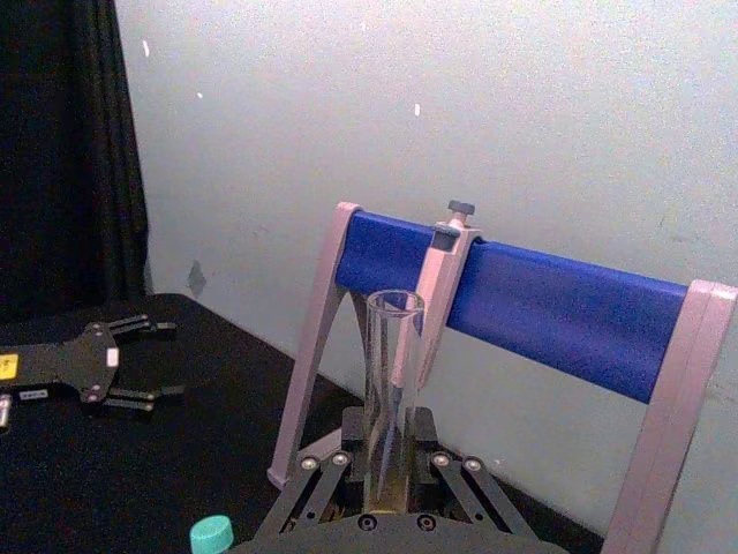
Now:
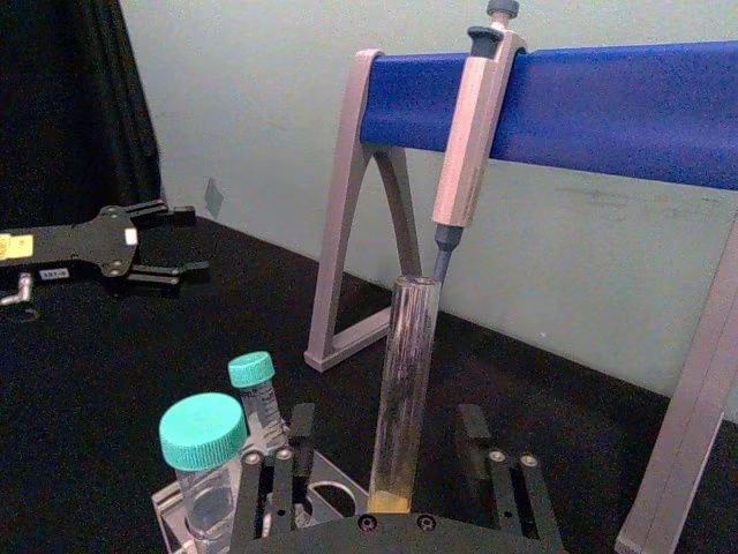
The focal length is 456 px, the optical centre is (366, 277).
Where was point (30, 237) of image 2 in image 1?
[15, 357]
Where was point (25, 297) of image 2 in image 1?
[3, 421]
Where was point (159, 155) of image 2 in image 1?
[149, 230]
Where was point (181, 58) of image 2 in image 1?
[181, 152]
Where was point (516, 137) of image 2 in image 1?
[469, 313]
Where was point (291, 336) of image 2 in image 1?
[257, 445]
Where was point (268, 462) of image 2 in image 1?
on the gripper
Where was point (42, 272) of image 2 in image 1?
[21, 394]
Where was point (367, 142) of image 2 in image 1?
[342, 285]
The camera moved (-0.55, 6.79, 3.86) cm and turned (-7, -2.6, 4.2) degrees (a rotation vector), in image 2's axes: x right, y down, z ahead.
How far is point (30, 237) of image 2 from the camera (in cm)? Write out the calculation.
Same point in image 1: (15, 357)
Lens distortion: small
Without the rotation = (15, 357) rotated by (7, 2.6, -4.2) degrees = (57, 322)
Disparity in y = 322 − 237 = 85 px
Pixels from centre = 322 − 277 = 45 px
Depth = (focal length × move down − pixels from centre × move ahead) / disparity = (456 × 6.79 − 45 × 3.86) / 85 = (3096.24 − 173.7) / 85 = 2922.54 / 85 = 34.4 cm
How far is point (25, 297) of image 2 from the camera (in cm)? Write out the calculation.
Same point in image 1: (3, 421)
Lens distortion: small
Without the rotation = (3, 421) rotated by (7, 2.6, -4.2) degrees = (55, 382)
Disparity in y = 382 − 297 = 85 px
Pixels from centre = 382 − 277 = 105 px
Depth = (focal length × move down − pixels from centre × move ahead) / disparity = (456 × 6.79 − 105 × 3.86) / 85 = (3096.24 − 405.3) / 85 = 2690.94 / 85 = 31.7 cm
